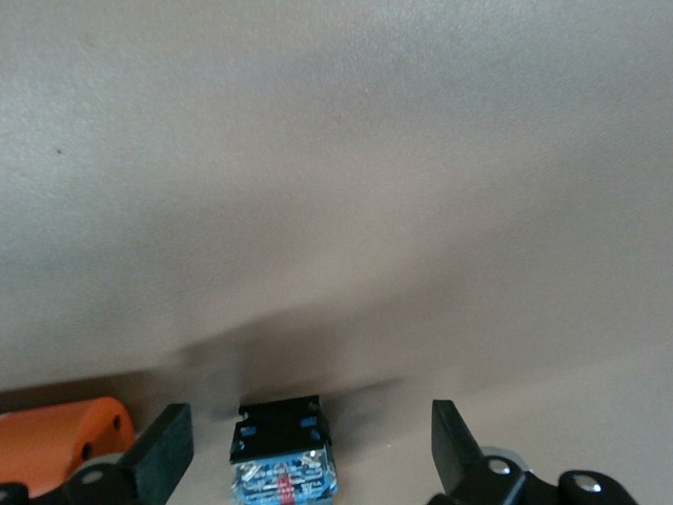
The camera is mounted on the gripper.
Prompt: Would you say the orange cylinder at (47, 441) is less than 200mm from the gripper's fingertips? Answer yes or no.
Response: yes

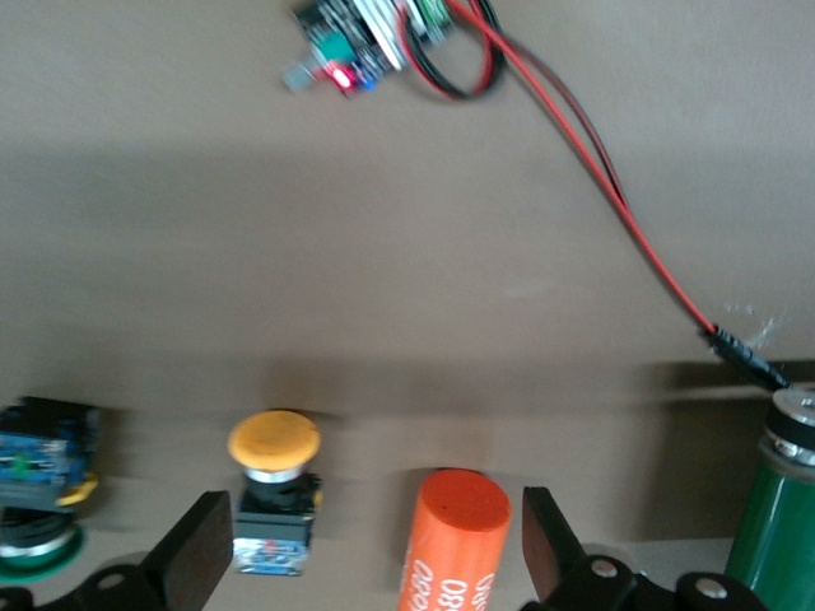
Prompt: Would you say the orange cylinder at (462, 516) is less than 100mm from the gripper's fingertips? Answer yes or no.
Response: yes

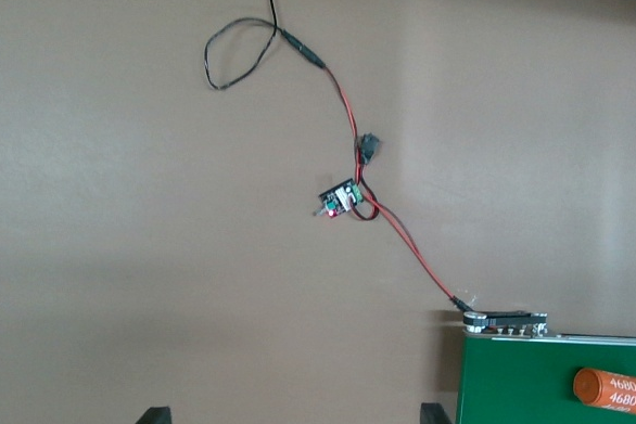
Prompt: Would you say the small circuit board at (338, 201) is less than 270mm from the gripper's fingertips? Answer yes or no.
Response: no

